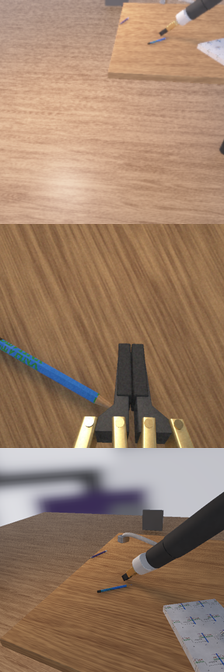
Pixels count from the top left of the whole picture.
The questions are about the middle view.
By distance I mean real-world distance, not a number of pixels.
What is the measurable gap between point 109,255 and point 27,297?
0.080 metres

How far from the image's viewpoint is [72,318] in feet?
0.514

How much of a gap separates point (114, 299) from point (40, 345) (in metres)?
0.074

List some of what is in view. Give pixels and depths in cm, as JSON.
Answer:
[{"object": "pencil", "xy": [46, 370], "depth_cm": 15.0}]

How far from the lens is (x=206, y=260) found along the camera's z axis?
5.50 inches

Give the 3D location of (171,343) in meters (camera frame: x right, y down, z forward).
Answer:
(0.047, 0.006, 0.142)

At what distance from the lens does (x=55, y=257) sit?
0.161 metres

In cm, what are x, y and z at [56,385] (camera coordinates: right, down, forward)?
(-4.6, 4.2, 15.7)

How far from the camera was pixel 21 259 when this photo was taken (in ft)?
0.545

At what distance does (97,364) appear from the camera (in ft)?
0.497

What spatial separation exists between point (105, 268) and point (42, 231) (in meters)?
0.066

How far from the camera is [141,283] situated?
0.148m

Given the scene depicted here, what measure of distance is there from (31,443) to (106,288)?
14.5 centimetres

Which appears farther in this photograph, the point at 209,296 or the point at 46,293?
the point at 46,293

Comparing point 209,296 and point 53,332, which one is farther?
point 53,332

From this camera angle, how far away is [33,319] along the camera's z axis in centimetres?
16.2

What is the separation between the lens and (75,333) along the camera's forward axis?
15.6 cm
